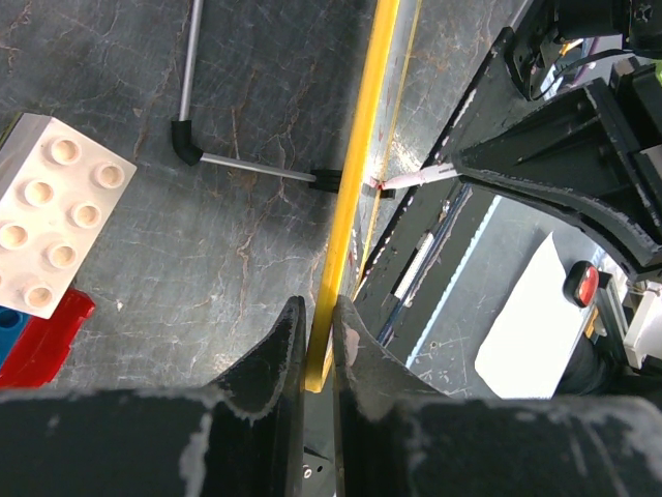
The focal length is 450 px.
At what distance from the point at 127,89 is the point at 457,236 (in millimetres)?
335

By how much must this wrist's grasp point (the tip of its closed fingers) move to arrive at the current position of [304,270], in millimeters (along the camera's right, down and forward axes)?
(-16, -2, 185)

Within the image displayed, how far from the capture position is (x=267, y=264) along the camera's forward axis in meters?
0.310

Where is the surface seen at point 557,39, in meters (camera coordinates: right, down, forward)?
(0.238, -0.220, 0.472)

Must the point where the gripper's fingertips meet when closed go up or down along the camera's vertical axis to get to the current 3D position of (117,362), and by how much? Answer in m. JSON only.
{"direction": "down", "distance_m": 0.047}

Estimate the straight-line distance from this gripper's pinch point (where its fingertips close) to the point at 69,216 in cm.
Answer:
9.2

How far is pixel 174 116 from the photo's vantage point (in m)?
0.244

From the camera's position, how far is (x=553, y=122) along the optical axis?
25.1 centimetres

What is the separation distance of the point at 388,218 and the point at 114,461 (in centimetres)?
36.1

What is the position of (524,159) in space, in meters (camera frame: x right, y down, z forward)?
(0.109, -0.050, 0.253)

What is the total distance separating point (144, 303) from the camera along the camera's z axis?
258mm

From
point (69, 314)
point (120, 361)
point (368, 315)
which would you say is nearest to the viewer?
point (69, 314)

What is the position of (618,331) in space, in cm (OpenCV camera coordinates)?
(57.9, 16.8, 90.5)

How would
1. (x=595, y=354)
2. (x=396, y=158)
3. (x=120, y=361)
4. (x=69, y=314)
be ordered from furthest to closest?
(x=595, y=354)
(x=396, y=158)
(x=120, y=361)
(x=69, y=314)

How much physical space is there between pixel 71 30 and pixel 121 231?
9.9cm

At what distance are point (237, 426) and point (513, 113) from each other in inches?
19.68

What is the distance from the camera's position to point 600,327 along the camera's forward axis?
868 millimetres

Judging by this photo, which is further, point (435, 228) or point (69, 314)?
point (435, 228)

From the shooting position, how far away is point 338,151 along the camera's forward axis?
1.077 feet

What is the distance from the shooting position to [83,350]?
0.791ft

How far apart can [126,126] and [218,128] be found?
0.172ft

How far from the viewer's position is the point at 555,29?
466 millimetres

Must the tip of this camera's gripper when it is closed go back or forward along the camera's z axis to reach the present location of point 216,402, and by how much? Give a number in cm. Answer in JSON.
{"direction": "back", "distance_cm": 11.4}

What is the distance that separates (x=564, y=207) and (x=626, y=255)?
40mm

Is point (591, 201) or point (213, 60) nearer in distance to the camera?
point (591, 201)

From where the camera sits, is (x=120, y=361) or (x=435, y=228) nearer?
(x=120, y=361)

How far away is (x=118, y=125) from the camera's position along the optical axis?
0.226m
